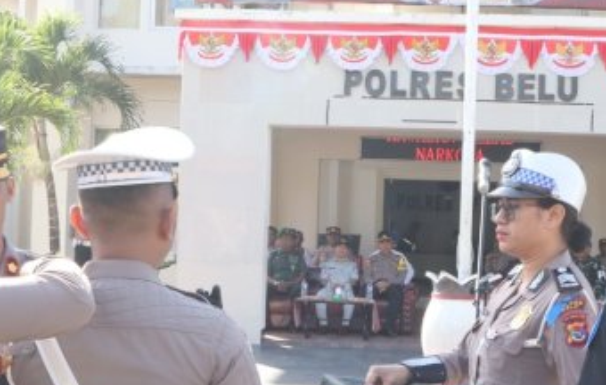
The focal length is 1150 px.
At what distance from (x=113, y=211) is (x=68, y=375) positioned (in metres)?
0.39

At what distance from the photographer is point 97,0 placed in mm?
20915

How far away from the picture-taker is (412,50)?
49.2ft

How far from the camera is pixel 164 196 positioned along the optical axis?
269cm

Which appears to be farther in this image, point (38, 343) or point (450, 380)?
point (450, 380)

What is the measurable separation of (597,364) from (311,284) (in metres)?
14.5

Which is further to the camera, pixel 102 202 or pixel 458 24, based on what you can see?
pixel 458 24

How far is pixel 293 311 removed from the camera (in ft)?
53.9

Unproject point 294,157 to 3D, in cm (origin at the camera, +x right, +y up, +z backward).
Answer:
(-13, 60, -2039)

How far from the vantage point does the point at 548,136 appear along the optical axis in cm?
1827

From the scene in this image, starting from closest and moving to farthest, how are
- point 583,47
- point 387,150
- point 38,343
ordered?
1. point 38,343
2. point 583,47
3. point 387,150

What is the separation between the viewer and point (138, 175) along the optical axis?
2.64m

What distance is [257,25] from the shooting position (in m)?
15.1

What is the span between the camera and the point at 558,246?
3.39 metres

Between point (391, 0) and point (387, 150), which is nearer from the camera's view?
point (391, 0)

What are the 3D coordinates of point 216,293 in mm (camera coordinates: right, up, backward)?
(-214, -251, -2885)

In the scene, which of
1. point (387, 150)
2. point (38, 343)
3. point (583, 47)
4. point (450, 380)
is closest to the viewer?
point (38, 343)

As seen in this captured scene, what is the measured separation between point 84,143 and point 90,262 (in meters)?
17.2

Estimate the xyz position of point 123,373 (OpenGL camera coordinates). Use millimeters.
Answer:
(-388, -393, -2520)

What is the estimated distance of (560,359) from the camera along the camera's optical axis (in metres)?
3.14

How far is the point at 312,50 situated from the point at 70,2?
6.98m

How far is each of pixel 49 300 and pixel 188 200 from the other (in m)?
13.1

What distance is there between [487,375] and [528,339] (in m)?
0.19
